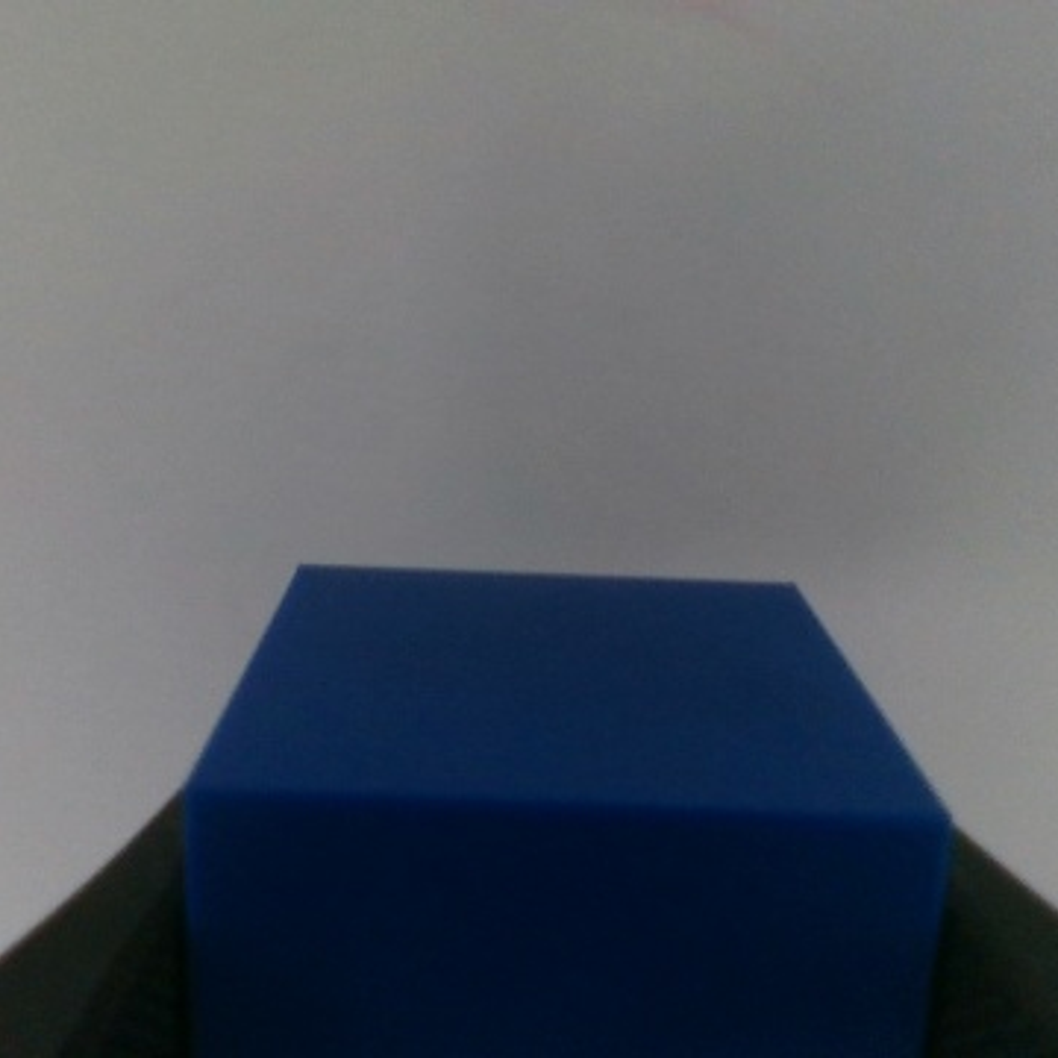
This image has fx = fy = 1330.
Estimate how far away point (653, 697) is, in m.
0.120
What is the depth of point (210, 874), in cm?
9.8
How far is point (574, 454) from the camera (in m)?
0.194
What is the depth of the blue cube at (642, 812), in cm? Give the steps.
Physical span ~ 5.6 cm
Endpoints: (186, 812), (944, 812)
Span in pixels = 944 - 186 = 758 px
Distance = focal length * physical span / span in pixels = 1330 * 5.6 / 758 = 9.8 cm
